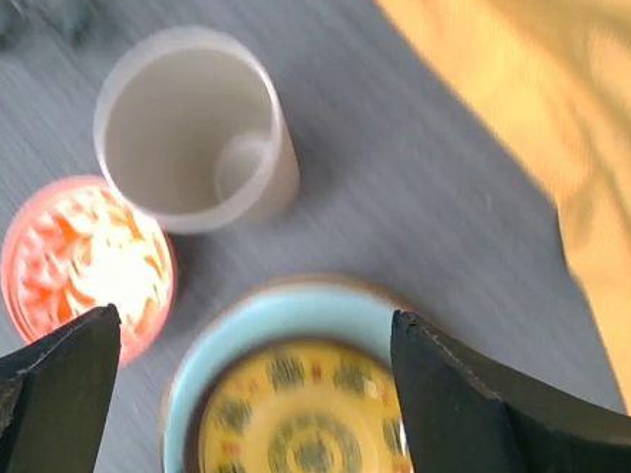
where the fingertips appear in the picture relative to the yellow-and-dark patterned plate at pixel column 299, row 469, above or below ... above
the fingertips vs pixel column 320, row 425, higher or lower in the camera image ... higher
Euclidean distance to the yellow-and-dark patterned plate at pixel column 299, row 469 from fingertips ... 22 cm
